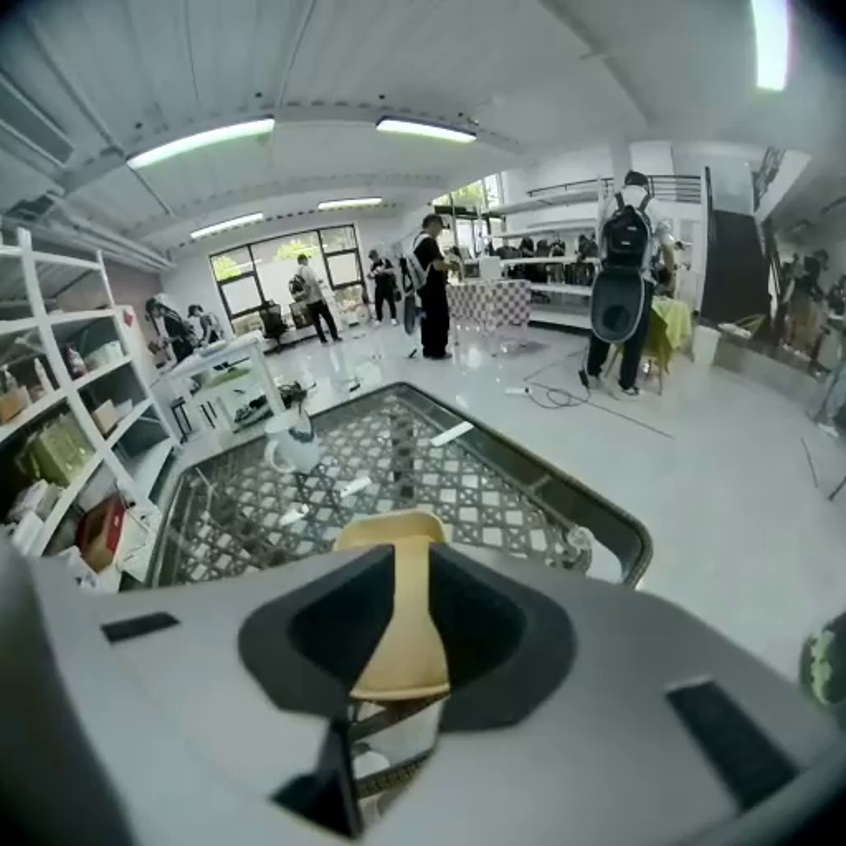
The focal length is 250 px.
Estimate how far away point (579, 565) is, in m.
0.21
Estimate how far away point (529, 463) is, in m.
0.34
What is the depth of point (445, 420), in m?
0.48
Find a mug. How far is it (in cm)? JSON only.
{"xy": [291, 433], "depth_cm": 36.3}
